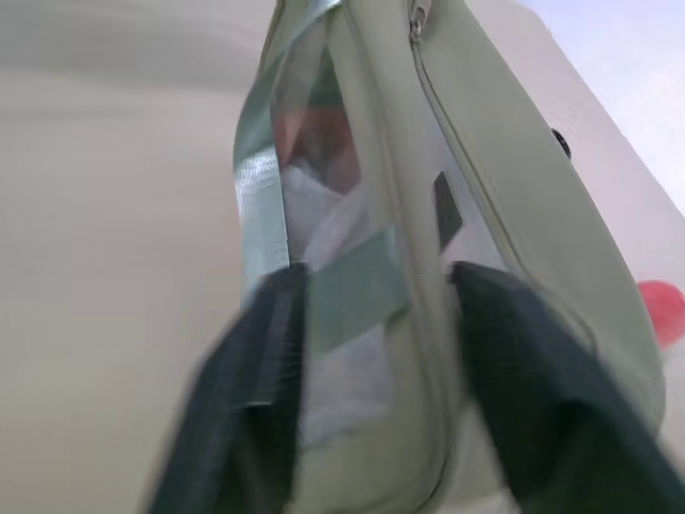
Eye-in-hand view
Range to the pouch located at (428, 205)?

10.3 cm.

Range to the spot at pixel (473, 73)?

14.3 cm.

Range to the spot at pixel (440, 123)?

12.6 cm.

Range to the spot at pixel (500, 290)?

8.0 cm.

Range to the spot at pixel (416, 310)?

8.7 cm.

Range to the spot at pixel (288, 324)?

7.1 cm.

